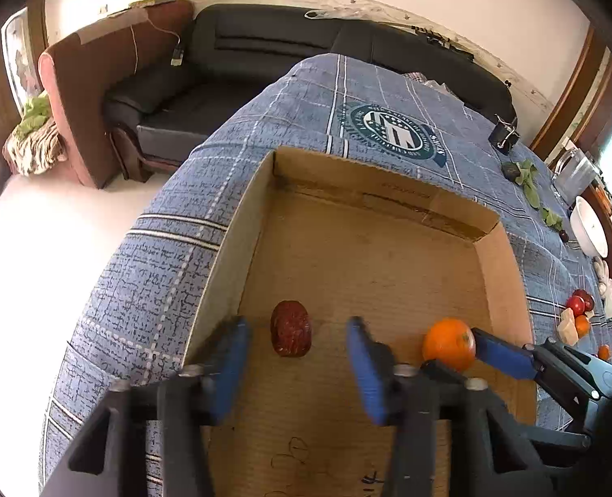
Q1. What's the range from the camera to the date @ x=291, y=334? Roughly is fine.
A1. It's 12cm away.

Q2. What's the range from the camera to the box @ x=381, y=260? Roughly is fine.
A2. It's 17cm away.

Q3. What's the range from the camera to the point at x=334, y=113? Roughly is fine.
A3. It's 27cm away.

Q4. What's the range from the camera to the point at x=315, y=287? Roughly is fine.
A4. It's 15cm away.

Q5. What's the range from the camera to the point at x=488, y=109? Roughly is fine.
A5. It's 88cm away.

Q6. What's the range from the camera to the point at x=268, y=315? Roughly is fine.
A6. It's 13cm away.

